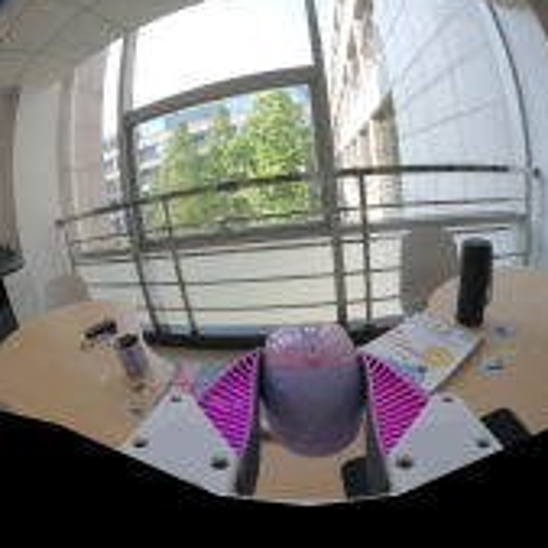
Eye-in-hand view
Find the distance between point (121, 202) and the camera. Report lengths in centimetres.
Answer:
192.3 centimetres
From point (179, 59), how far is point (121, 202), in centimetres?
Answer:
117.5 centimetres
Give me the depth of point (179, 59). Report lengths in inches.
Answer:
62.0 inches
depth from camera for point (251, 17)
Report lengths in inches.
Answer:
53.8 inches
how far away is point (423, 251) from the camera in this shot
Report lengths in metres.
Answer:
1.249 metres
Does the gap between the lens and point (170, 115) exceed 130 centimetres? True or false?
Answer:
true
